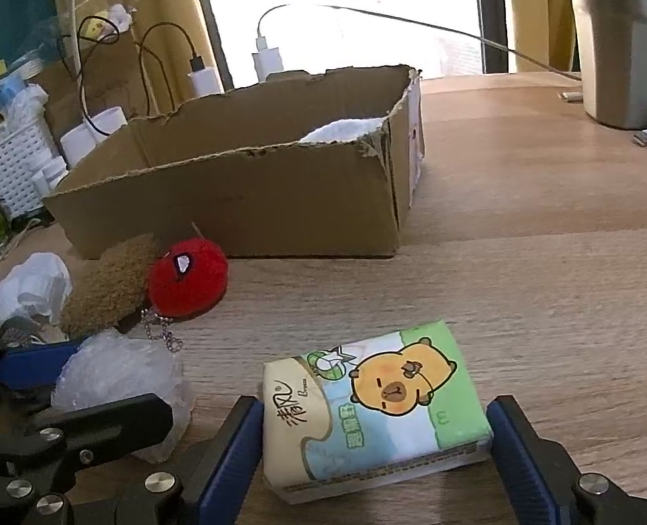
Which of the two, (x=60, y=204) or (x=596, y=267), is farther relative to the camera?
(x=60, y=204)

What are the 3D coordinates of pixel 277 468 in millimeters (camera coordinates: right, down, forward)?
(-14, 55, 101)

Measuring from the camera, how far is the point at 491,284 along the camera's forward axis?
6.69 inches

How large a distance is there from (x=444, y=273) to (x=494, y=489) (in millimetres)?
103

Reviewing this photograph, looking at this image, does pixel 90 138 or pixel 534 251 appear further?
pixel 90 138

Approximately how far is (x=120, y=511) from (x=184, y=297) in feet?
0.445

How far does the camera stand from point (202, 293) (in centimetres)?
19.5

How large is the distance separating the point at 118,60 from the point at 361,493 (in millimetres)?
563

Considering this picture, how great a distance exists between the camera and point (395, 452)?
0.097m

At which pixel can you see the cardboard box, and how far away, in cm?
[247, 189], 19.2 cm

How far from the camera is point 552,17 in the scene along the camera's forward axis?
2.426ft

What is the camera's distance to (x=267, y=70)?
1.466 feet

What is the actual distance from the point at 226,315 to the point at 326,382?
96mm

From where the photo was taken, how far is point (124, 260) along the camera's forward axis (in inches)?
7.72

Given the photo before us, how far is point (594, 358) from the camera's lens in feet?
0.409

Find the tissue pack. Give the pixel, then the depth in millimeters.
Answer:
(374, 410), 108 millimeters

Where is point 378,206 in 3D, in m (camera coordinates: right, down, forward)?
(0.024, -0.025, 0.180)

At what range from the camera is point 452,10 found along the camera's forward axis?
1.290 metres

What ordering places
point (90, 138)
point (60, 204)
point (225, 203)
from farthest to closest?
point (90, 138) → point (60, 204) → point (225, 203)
